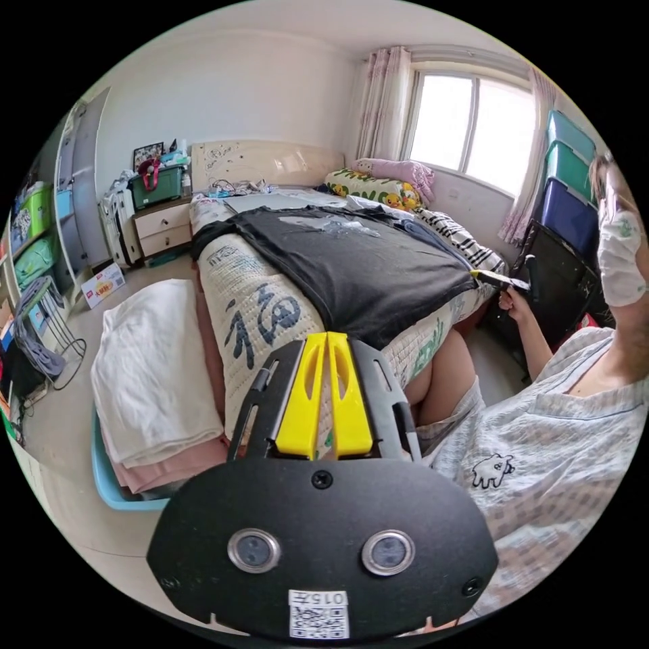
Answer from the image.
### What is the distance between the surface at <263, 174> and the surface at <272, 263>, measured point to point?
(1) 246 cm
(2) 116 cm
1

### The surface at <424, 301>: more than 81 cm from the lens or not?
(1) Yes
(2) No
2

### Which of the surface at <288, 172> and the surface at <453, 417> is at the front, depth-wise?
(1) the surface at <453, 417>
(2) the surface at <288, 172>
1

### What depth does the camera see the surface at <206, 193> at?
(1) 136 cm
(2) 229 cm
1

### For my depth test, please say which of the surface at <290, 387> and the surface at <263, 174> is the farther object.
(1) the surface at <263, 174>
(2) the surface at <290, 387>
1

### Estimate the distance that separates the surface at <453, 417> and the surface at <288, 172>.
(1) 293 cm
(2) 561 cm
1

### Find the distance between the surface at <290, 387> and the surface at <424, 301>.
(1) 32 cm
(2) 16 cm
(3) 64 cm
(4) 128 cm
1

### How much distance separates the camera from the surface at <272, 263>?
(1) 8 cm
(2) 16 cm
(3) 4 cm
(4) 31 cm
4

